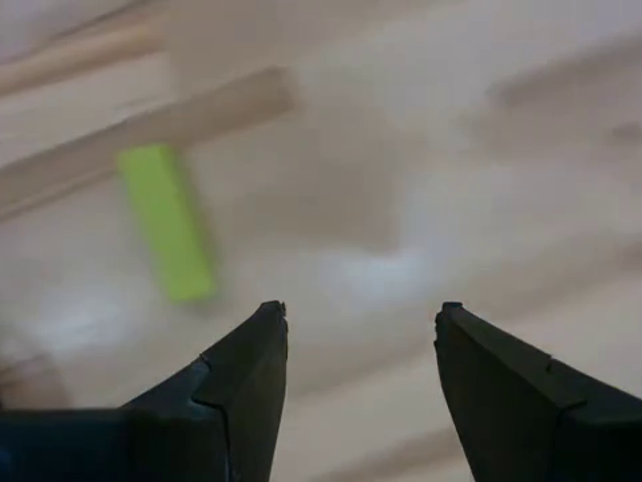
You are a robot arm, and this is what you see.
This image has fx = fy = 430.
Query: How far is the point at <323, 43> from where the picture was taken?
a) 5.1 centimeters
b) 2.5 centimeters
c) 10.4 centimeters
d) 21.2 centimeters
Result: d
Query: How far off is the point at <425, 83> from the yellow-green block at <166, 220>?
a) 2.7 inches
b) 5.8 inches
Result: b
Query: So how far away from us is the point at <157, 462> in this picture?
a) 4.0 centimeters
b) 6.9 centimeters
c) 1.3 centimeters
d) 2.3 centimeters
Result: a
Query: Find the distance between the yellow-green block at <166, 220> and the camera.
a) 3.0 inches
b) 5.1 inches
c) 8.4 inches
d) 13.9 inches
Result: c
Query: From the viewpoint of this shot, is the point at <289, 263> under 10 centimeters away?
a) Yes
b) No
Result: b
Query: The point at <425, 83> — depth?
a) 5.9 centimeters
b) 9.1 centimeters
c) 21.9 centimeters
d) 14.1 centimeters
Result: c
